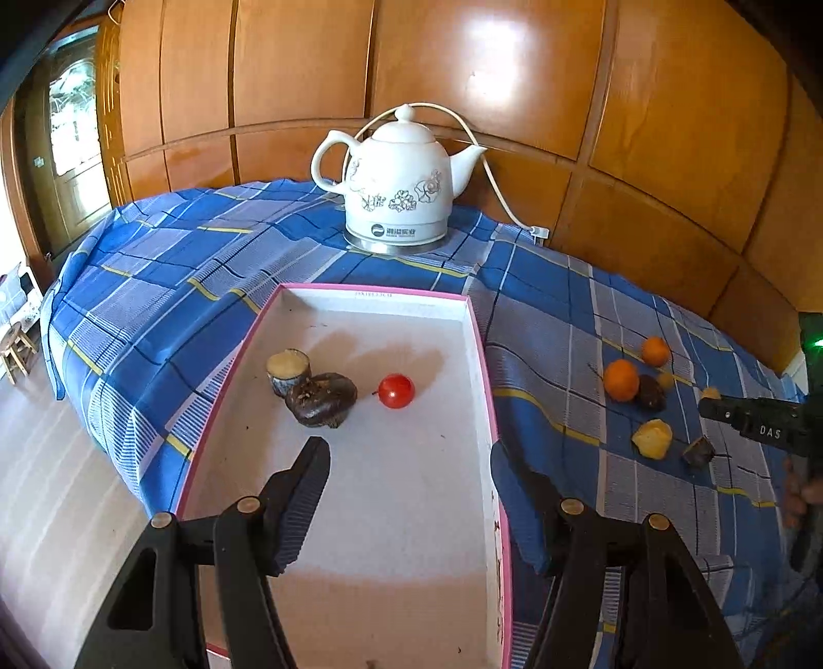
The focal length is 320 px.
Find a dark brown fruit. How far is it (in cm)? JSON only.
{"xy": [649, 395], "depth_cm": 25.1}
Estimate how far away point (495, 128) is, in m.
0.407
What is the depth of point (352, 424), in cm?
22.2
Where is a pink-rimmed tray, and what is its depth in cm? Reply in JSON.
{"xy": [401, 575], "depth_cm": 15.3}
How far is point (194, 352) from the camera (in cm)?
23.5
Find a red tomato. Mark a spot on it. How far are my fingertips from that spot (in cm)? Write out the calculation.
Where the fingertips would meet: at (408, 441), depth ≈ 13.1 cm
Red tomato: at (395, 391), depth ≈ 22.2 cm
Ahead = object depth - fingertip depth = 22.2 - 13.1 = 9.1 cm
Right of the fingertips ≈ -0.9 cm
Down from the fingertips ≈ -1.2 cm
Distance = √(ahead² + right² + down²) = √(9.1² + (-0.9)² + (-1.2)²) = 9.2 cm
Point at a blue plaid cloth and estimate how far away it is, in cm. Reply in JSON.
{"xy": [170, 356], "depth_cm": 21.8}
